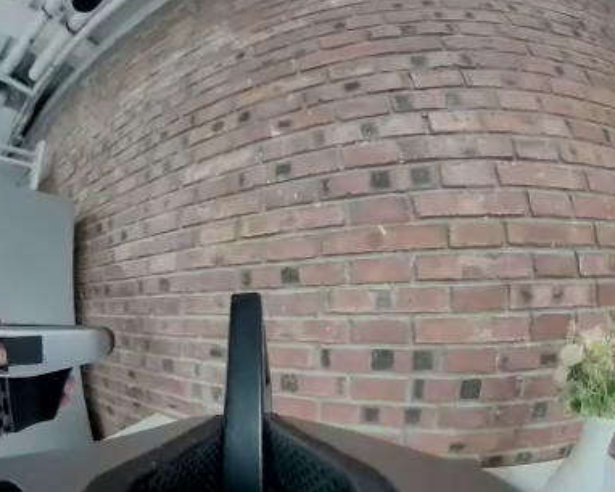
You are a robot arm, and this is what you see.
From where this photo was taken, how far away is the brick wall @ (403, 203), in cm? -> 50.2 centimeters
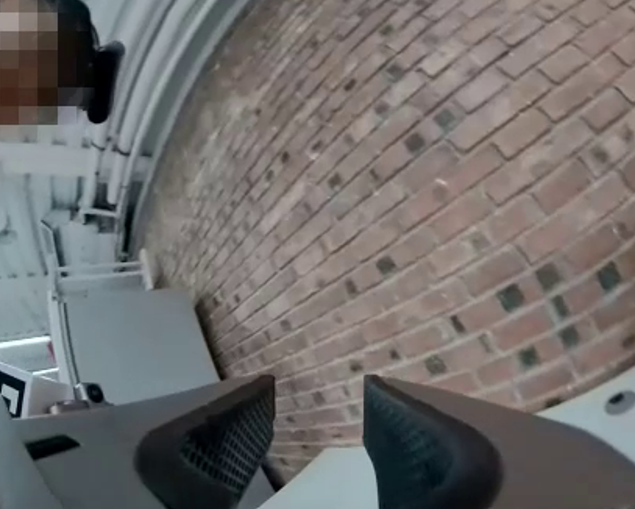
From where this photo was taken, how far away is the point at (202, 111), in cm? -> 103.6 centimeters
